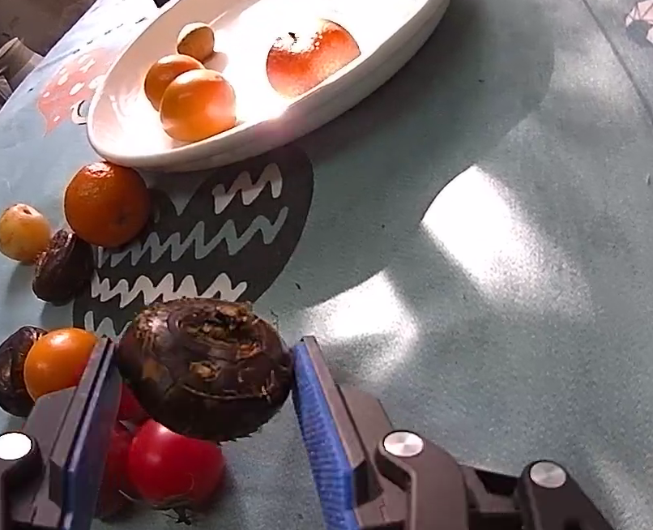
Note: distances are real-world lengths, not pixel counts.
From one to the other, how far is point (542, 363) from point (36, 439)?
121 mm

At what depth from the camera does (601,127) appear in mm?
152

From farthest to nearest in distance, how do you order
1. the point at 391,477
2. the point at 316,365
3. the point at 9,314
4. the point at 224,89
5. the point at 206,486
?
the point at 9,314 > the point at 224,89 > the point at 206,486 > the point at 316,365 > the point at 391,477

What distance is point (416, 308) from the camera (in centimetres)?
15.5

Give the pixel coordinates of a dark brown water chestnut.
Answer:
(203,367)

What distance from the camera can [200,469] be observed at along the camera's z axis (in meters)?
0.14

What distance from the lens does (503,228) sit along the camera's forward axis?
15.3 cm

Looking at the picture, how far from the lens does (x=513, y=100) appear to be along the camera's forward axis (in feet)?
0.59

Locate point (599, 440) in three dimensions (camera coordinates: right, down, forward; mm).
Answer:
(71, 44, 106)

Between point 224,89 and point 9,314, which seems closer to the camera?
point 224,89

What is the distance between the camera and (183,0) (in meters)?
0.35

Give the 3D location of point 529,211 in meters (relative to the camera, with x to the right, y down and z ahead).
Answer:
(0.067, -0.016, 0.152)

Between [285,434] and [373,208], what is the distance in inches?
3.42

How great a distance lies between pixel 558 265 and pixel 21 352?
0.725ft

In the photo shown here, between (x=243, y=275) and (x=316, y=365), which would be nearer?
(x=316, y=365)

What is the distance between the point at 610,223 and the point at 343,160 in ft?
0.37

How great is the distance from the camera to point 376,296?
0.542 ft

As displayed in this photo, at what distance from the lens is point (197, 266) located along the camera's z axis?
21.6 centimetres
